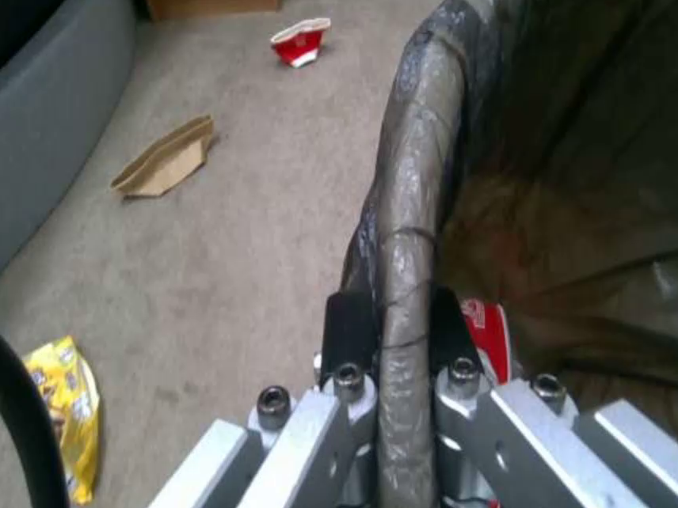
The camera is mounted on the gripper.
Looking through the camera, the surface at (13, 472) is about 47.1 centimetres away.
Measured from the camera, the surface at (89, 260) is 70.2 centimetres away.
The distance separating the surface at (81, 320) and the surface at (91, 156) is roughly 35.8 centimetres.
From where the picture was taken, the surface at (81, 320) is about 63.0 centimetres away.
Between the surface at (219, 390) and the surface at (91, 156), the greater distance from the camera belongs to the surface at (91, 156).
